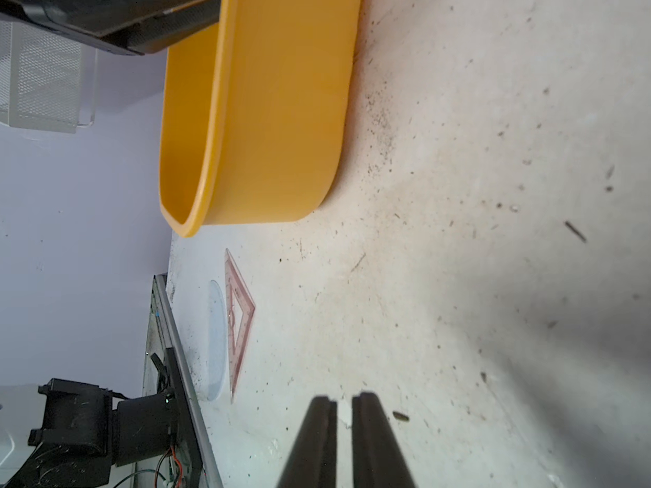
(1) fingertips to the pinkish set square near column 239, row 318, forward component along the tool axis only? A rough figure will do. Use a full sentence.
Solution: Depth-wise, along the approach, the pinkish set square near column 239, row 318 lies in front of the fingers by 16cm.
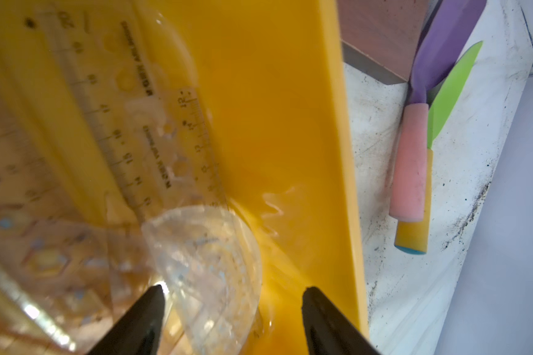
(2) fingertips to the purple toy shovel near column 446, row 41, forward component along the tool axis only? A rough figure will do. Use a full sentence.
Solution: Depth-wise, along the approach, the purple toy shovel near column 446, row 41 lies in front of the fingers by 16cm.
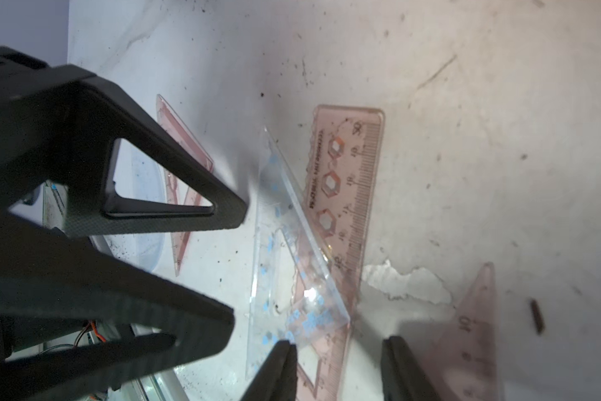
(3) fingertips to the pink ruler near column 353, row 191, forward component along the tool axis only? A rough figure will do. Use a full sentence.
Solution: Depth-wise, along the approach, the pink ruler near column 353, row 191 lies in front of the fingers by 3cm.
